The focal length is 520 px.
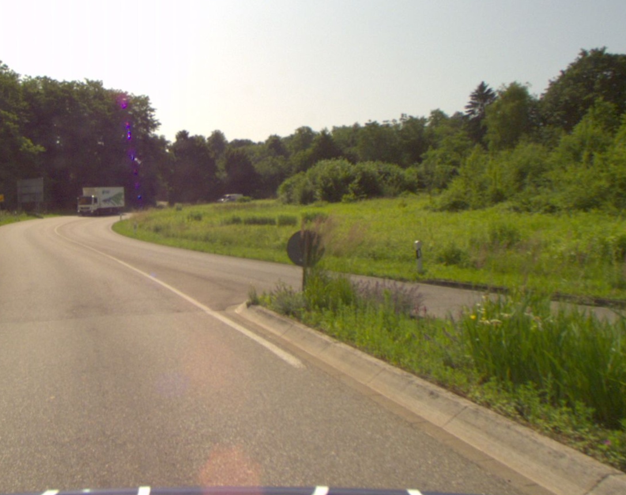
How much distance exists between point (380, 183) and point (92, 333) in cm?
4498

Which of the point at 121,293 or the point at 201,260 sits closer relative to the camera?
the point at 121,293

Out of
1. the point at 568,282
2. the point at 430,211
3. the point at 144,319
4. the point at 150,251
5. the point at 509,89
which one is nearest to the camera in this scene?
the point at 144,319

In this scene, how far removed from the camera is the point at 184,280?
13.4m

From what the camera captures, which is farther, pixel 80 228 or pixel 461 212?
pixel 80 228

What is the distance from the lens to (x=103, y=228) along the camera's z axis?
134 ft

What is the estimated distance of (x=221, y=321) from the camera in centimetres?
848

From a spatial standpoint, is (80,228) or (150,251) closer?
(150,251)

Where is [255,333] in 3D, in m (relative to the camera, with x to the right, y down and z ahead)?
(-0.89, 1.22, 7.61)

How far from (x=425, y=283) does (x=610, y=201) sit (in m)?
14.7

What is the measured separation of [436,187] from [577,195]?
135 feet

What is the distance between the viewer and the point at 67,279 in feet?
41.7

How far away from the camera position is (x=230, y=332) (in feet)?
25.0

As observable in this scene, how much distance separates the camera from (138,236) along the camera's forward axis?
32.1m

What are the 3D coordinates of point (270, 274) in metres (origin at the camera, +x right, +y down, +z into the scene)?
(-1.43, 0.81, 16.13)

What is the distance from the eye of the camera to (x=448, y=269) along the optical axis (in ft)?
54.9

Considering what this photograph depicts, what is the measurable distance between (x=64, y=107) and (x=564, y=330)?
252 feet

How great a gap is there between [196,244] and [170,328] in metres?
19.8

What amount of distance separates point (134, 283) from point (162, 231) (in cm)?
2223

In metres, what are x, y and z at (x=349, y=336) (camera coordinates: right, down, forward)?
(0.31, 1.02, 6.55)

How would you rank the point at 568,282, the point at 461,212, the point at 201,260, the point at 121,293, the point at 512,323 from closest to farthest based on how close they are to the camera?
the point at 512,323
the point at 121,293
the point at 568,282
the point at 201,260
the point at 461,212

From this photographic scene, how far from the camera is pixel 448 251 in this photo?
56.3 ft

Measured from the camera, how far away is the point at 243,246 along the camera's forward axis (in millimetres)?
24714
